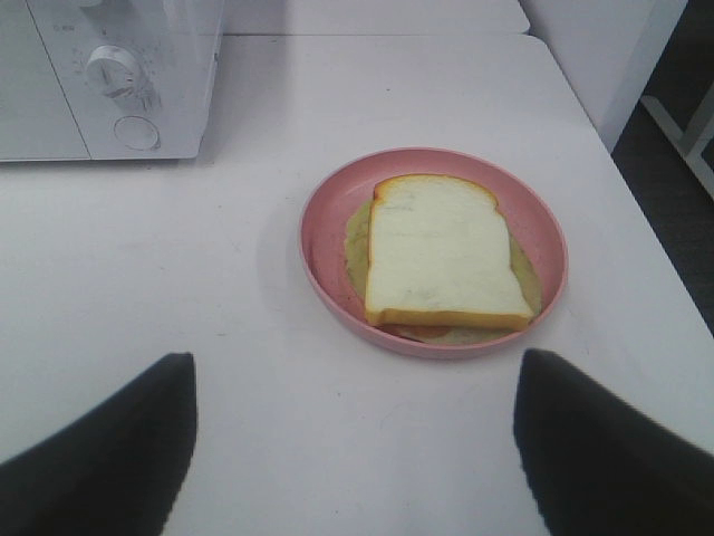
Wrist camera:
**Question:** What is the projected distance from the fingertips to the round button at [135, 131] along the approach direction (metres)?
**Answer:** approximately 0.384 m

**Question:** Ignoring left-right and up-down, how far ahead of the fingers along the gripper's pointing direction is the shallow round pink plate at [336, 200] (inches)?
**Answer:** approximately 14.3 in

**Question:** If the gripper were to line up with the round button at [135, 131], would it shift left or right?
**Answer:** left

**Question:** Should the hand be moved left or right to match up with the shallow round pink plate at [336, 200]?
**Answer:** left

